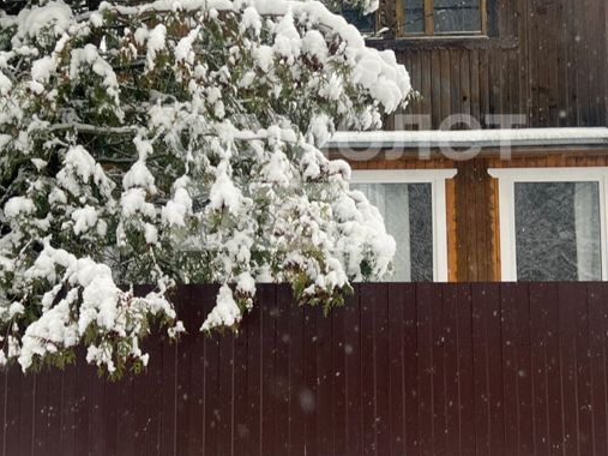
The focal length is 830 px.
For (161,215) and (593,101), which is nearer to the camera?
(161,215)

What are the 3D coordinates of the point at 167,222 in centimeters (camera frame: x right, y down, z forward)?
(-69, -3, 428)

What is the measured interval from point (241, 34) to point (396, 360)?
202cm

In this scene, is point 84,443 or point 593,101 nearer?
point 84,443

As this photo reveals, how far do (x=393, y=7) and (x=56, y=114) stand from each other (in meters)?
4.68

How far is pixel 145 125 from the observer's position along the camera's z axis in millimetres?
4790

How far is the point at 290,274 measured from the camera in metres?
4.34

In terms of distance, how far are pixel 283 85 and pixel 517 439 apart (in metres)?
2.38

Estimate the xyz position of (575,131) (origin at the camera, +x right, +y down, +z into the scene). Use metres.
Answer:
(2.60, -0.93, 7.87)

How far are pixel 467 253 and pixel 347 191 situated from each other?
364 cm

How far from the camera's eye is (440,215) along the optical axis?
8.20m

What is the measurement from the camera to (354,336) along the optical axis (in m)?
4.82

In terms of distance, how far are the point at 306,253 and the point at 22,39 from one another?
1.91m

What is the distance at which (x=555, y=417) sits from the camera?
4.75 metres

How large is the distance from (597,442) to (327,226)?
77.9 inches

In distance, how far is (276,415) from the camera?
15.7ft

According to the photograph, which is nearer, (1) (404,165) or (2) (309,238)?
(2) (309,238)

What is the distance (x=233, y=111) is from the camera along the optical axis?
4898mm

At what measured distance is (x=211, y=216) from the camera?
13.8ft

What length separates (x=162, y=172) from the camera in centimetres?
492

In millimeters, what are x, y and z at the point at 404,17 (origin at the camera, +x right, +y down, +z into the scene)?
(1027, -2144, 8362)
